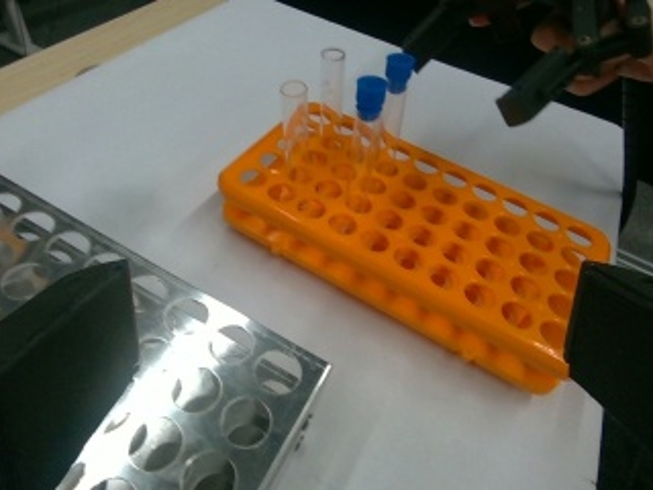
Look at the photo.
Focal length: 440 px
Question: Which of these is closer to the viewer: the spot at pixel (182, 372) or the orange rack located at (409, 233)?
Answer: the spot at pixel (182, 372)

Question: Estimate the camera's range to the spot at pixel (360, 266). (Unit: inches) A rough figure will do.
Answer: 10 in

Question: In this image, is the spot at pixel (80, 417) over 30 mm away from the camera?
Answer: yes

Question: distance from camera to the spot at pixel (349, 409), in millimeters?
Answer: 252 mm

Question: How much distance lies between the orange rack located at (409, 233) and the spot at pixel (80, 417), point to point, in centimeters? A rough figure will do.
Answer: 23 cm

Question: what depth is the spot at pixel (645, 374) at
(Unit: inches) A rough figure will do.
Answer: 3 in

